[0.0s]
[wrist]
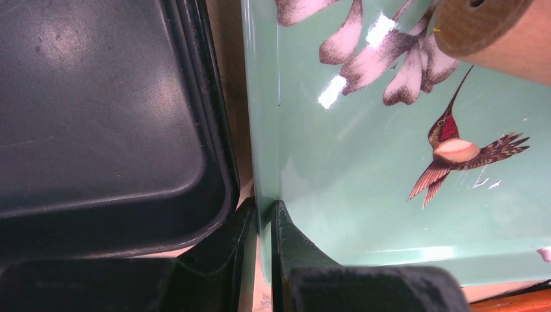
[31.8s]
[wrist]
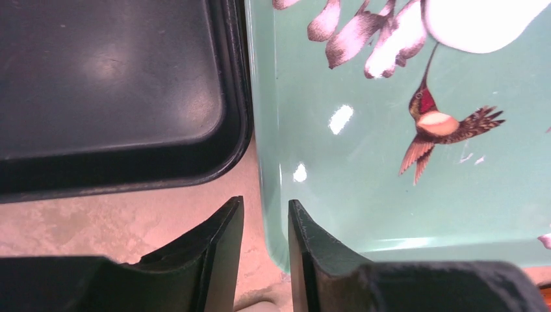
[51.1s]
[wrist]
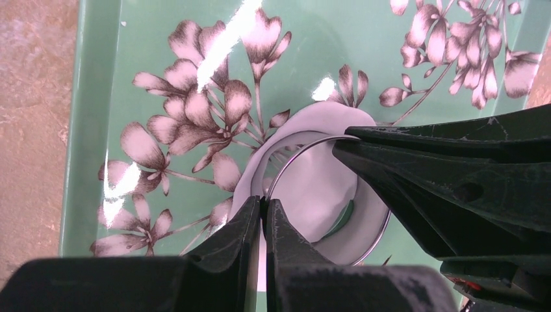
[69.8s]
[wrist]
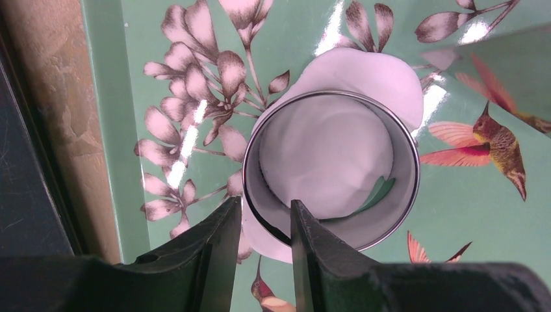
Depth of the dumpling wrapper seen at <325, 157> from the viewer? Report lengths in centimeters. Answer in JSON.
{"answer_cm": 15.8}
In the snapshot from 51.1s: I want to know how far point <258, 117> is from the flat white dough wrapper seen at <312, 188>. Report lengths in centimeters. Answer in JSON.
{"answer_cm": 5.5}
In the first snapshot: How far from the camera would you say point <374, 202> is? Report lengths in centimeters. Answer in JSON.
{"answer_cm": 15.9}
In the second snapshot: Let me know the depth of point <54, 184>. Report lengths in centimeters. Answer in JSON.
{"answer_cm": 14.8}
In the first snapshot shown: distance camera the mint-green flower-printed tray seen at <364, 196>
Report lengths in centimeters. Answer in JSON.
{"answer_cm": 15.5}
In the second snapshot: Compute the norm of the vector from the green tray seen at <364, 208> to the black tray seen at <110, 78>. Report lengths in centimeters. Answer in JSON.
{"answer_cm": 16.8}
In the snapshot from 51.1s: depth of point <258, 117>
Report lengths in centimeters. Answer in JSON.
{"answer_cm": 16.0}
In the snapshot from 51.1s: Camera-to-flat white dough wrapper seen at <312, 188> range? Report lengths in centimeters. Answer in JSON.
{"answer_cm": 17.4}
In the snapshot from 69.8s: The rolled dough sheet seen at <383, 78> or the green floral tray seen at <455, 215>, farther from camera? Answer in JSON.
{"answer": "green floral tray"}
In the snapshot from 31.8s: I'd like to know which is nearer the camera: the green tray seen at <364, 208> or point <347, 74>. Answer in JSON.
{"answer": "point <347, 74>"}
